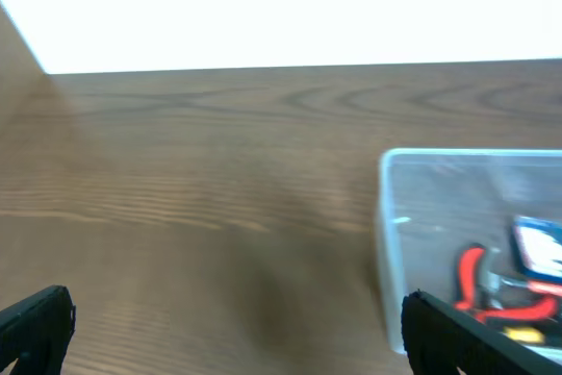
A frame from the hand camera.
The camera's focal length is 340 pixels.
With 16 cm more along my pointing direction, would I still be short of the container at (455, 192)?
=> yes
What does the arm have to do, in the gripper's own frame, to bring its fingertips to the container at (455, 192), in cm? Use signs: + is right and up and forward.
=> 26.5, -11.4, 29.7
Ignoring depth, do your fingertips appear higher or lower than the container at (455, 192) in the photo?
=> lower
